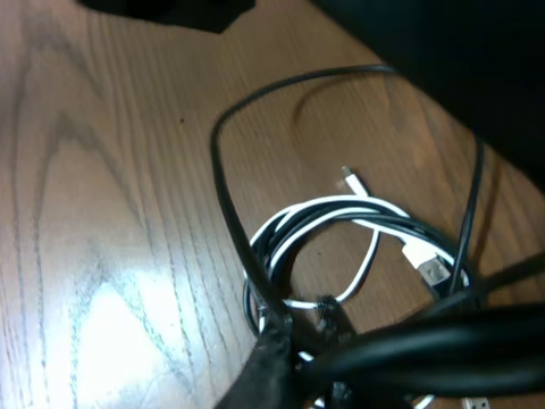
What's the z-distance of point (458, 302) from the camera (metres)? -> Around 0.203 metres.
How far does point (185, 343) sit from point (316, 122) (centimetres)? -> It comes to 16.6 centimetres.
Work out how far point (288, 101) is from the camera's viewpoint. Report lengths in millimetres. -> Approximately 260 millimetres.
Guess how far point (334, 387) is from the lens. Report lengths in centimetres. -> About 6.1 centimetres.
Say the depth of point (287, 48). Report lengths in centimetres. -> Its depth is about 27.2 centimetres.
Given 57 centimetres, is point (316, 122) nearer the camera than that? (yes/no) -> Yes.
